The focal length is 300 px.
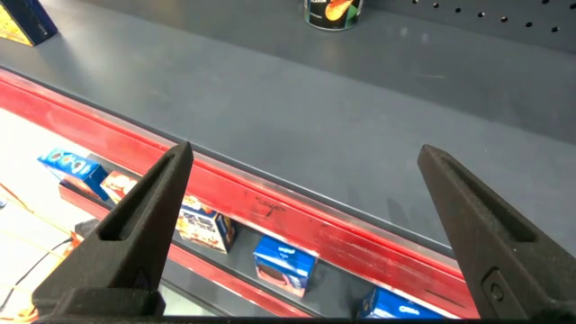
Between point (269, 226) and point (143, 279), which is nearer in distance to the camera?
point (143, 279)

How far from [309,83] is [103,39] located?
222 millimetres

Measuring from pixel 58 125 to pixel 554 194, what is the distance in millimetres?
412

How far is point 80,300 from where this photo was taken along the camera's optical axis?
5.8cm

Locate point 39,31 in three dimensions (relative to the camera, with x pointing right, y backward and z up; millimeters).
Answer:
(-252, -296, 133)

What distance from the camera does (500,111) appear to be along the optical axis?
0.808ft

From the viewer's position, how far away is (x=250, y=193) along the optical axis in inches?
8.44

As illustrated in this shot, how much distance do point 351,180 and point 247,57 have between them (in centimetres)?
16.4

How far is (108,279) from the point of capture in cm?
6.4

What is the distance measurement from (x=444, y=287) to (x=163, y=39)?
0.330 meters

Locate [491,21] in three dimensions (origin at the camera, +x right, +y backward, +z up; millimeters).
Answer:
(235, -334, 162)

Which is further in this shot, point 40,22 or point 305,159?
point 40,22

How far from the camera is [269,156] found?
0.223 meters

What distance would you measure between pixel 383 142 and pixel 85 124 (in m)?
0.257

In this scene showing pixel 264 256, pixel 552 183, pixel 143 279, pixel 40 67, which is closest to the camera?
pixel 143 279

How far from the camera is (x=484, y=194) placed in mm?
91

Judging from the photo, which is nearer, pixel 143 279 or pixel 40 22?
pixel 143 279

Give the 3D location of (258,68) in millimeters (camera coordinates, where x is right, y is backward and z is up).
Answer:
(-27, -279, 89)

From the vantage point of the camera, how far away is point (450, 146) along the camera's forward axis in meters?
0.227

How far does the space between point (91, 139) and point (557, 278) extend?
31.5 centimetres

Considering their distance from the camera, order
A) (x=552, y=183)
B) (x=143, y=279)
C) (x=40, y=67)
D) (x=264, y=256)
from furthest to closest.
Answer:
(x=264, y=256)
(x=40, y=67)
(x=552, y=183)
(x=143, y=279)

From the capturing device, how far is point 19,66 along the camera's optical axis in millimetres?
281

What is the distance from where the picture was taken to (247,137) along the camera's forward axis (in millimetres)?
233
